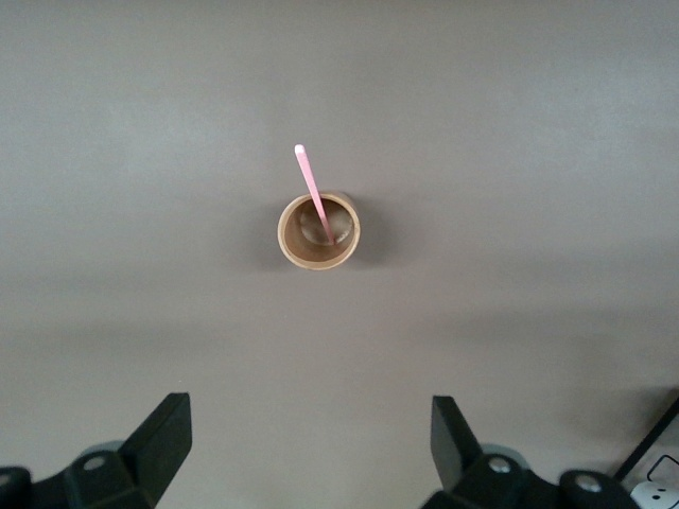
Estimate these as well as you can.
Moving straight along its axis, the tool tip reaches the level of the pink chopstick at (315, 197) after 24.1 centimeters.
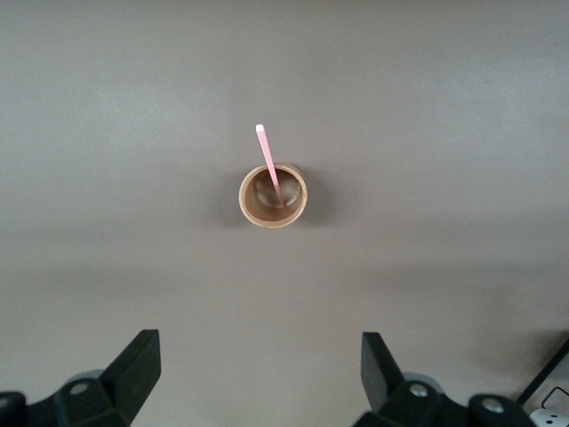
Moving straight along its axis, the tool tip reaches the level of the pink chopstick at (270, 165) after 23.7 centimeters.
